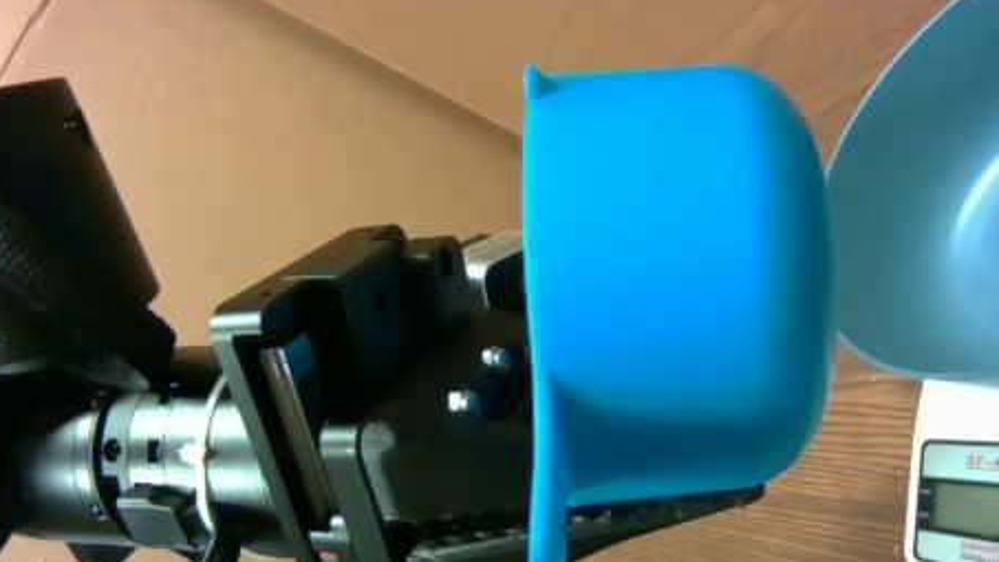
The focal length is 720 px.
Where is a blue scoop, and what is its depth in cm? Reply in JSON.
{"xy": [675, 236], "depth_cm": 10.0}
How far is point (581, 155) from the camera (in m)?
0.104
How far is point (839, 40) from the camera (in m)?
0.526
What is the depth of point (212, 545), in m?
0.170
